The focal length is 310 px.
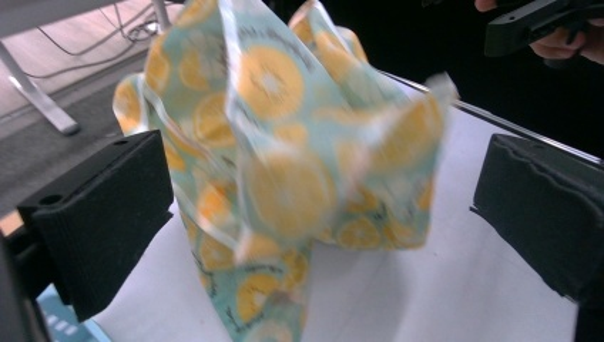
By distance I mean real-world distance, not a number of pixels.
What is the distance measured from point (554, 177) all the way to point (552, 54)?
268 mm

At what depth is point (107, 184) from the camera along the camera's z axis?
6.4 cm

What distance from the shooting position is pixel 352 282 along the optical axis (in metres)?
0.343

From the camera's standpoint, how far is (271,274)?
303mm

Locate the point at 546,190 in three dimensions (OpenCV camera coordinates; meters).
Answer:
(0.051, 0.004, 0.064)

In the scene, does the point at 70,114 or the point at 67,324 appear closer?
the point at 67,324

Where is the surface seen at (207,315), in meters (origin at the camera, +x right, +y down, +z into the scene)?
(-0.096, 0.146, 0.311)

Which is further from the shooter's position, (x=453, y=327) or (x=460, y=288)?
(x=460, y=288)

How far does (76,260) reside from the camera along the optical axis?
0.186 feet

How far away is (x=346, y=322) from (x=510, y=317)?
182 millimetres

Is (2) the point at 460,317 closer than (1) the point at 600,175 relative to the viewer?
No

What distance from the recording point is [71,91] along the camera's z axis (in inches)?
57.15

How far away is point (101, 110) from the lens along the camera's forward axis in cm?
139.3

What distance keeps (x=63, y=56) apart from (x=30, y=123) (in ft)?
1.705

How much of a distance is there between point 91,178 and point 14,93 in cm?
189.0

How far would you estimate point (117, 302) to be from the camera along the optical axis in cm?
31.2

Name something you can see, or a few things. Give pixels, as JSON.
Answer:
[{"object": "cloth", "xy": [284, 141]}]

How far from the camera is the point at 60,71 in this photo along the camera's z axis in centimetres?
153.6
